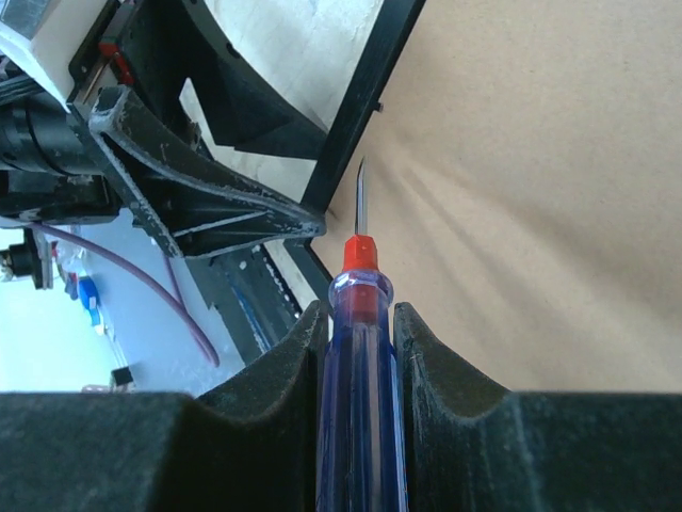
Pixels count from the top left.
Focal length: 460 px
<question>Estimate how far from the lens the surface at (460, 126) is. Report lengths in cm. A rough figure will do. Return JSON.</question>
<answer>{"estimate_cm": 20}</answer>
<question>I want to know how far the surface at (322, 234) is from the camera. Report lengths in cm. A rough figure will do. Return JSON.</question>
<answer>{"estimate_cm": 26}</answer>
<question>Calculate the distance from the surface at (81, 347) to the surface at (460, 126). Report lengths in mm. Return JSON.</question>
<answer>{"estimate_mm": 3097}</answer>
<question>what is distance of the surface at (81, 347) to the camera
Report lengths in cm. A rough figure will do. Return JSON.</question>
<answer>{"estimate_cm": 279}</answer>
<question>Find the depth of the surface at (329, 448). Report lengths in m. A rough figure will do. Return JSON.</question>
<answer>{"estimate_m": 0.10}</answer>
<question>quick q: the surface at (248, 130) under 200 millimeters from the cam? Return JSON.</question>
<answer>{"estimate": false}</answer>
